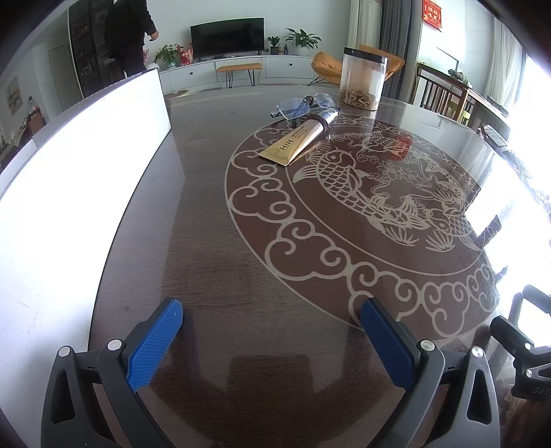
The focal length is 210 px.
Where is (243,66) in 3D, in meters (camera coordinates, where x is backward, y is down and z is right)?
(-1.797, -1.941, -0.295)

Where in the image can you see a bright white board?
(79, 165)

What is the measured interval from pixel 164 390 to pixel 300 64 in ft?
9.720

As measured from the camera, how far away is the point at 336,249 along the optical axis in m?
0.140

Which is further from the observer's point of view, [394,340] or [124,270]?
[124,270]

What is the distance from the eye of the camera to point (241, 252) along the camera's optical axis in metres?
0.139

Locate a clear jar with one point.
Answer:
(362, 79)

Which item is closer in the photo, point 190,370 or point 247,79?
point 190,370

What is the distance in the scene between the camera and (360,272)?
5.09 inches

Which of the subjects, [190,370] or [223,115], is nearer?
[190,370]

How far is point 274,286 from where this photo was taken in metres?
0.125

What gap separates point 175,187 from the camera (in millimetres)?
180

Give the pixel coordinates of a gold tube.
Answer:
(296, 143)

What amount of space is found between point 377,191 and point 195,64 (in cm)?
286.1

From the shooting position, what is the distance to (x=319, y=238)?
0.476 feet

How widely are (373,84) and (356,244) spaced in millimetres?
353

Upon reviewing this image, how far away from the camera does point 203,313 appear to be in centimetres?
11.5

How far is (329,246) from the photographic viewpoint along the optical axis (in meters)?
0.142

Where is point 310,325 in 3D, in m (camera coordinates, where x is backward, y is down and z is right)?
(-0.111, 0.049, 0.023)
